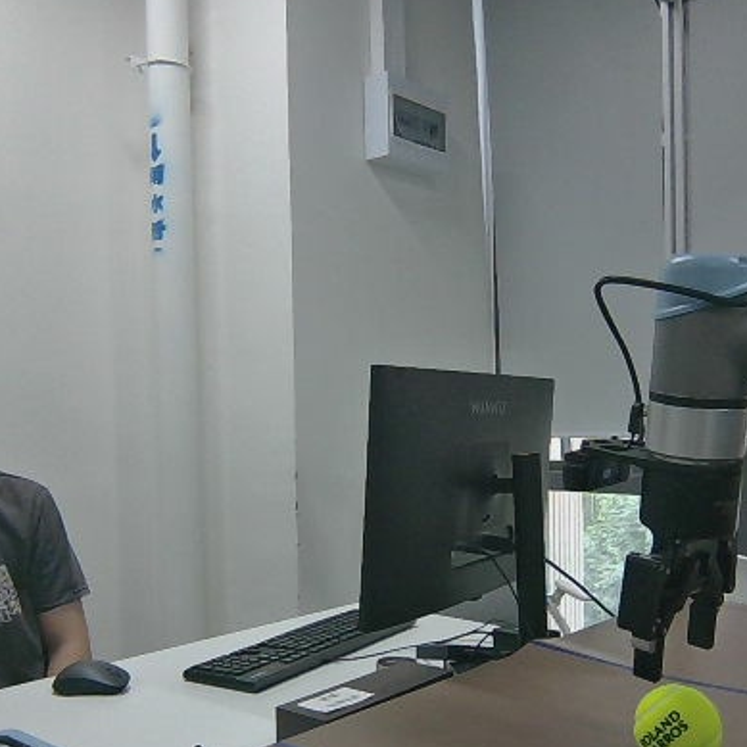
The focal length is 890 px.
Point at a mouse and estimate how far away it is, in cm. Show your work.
Location: (89, 676)
Edges: (54, 678), (129, 675)
Apparent size = sqrt((129 - 54)**2 + (678 - 675)**2) = 75 px
Physical size ~ 10.1 cm
Distance = focal length * physical size / apparent size = 890 * 10.1 / 75 = 119.9 cm
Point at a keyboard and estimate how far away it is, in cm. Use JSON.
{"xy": [264, 663], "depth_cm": 133.7}
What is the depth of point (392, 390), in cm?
104.5
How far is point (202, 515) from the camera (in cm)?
260.3
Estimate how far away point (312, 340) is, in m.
2.449
